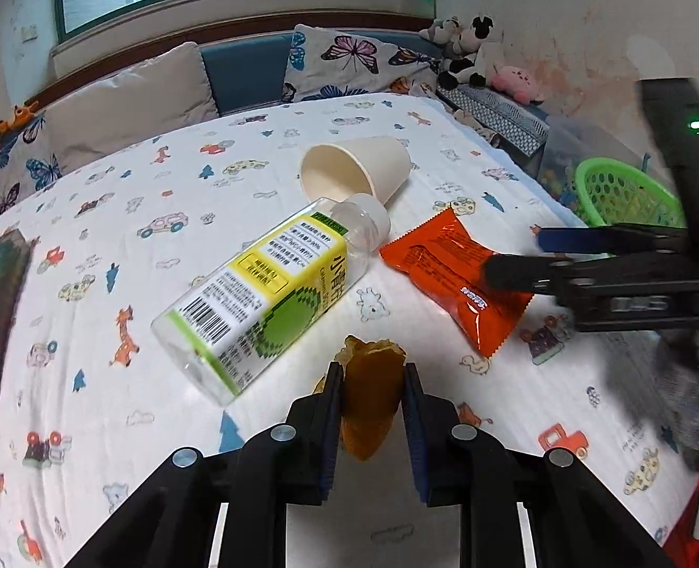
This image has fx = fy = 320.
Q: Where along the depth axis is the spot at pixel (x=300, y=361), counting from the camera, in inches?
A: 7.4 inches
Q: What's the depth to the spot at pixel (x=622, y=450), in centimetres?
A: 14.0 centimetres
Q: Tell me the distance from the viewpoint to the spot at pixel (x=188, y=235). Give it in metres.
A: 0.256 metres
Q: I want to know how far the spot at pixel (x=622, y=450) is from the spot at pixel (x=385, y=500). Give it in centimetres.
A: 16.9 centimetres
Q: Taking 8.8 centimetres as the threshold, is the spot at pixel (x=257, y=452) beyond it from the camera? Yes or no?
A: no
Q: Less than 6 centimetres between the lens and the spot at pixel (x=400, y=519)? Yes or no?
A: no
